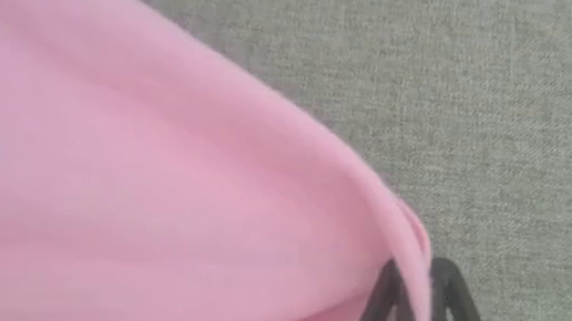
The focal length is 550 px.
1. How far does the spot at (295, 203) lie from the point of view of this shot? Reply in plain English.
5.3 inches, roughly.
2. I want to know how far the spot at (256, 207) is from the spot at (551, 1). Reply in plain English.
It's about 4.0 inches.
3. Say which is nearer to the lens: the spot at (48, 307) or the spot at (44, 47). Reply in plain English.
Closer: the spot at (48, 307)
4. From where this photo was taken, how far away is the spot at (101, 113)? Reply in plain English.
Its depth is about 5.9 inches.
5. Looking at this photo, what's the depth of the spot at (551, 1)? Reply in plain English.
About 6.0 inches from the camera.
